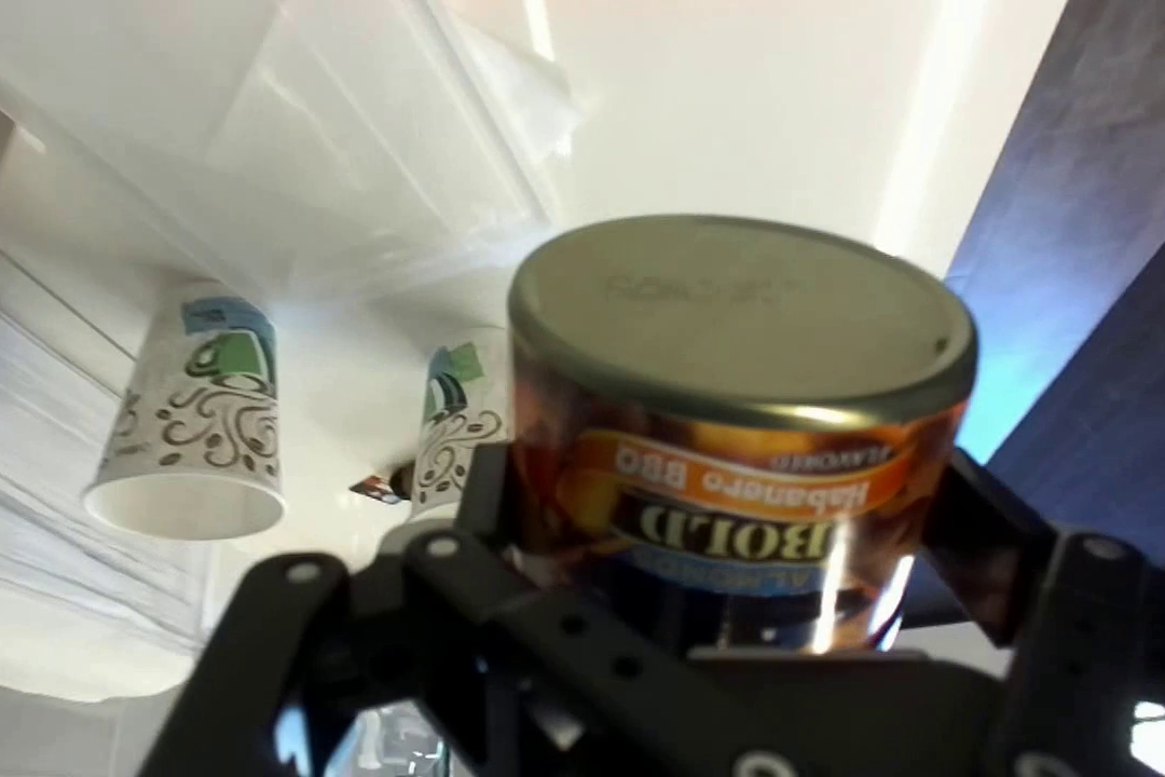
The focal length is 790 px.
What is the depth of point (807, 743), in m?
0.08
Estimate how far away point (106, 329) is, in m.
0.43
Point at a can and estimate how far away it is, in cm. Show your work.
Pixel: (745, 357)
Edges: (515, 429), (954, 436)
Size in the image = sqrt((954 - 515)**2 + (436 - 429)**2) = 439 px
Real size ~ 6.7 cm
Depth = focal length * real size / size in the image = 790 * 6.7 / 439 = 12.1 cm
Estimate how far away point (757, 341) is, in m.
0.12
